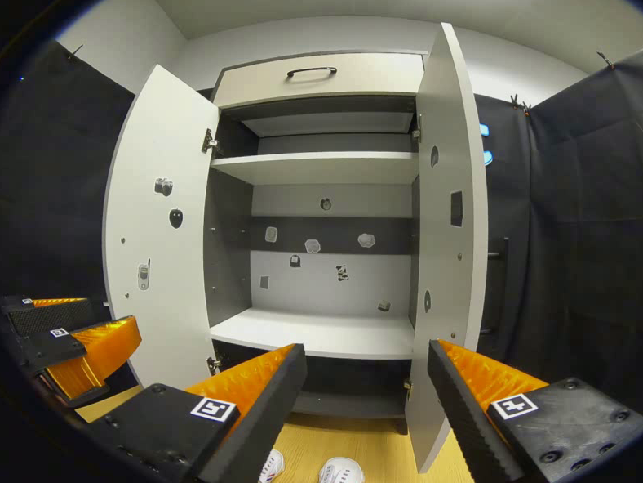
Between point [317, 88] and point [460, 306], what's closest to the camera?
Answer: Point [460, 306]
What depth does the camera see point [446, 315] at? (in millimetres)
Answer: 277 millimeters
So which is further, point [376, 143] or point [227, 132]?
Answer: Point [376, 143]
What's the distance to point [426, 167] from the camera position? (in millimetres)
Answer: 413 millimeters
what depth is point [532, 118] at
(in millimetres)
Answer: 840 millimeters
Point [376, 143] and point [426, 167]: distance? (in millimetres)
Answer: 384 millimeters
